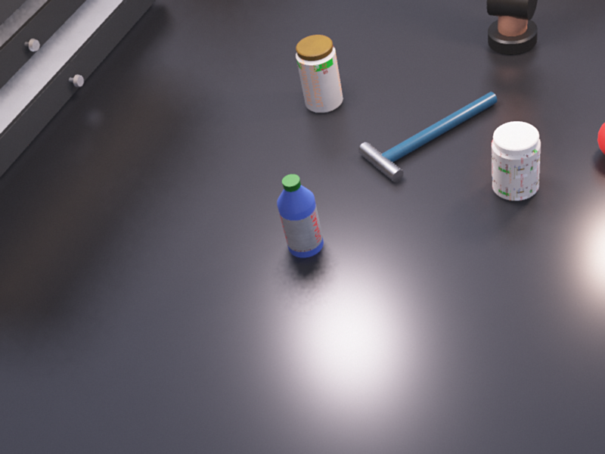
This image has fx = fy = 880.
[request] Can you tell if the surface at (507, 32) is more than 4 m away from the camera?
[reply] nope
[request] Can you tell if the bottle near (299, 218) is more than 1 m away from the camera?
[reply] yep
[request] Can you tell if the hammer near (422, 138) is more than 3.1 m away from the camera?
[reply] nope
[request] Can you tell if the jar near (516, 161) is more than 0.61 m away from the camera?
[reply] yep
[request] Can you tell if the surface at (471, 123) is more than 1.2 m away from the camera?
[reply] yep
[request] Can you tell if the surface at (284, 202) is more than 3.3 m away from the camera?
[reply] nope
